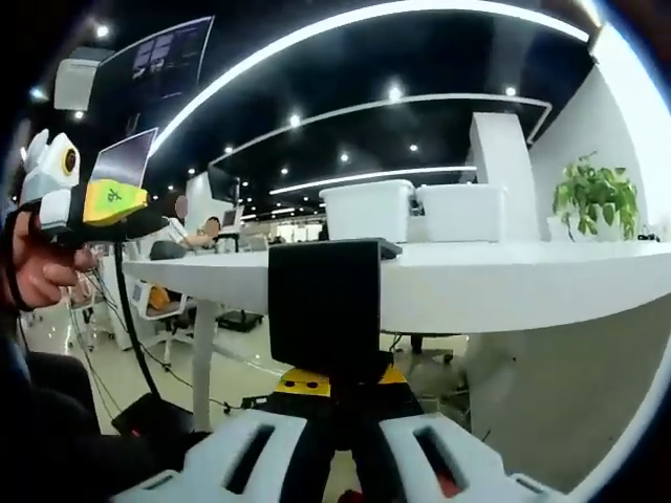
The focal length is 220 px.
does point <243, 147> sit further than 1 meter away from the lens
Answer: yes
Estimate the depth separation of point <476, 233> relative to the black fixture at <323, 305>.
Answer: 0.7 meters
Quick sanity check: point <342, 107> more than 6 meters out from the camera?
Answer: no
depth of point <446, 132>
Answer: 3.5 meters
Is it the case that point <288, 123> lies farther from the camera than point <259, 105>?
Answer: yes
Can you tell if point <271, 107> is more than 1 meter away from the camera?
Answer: yes
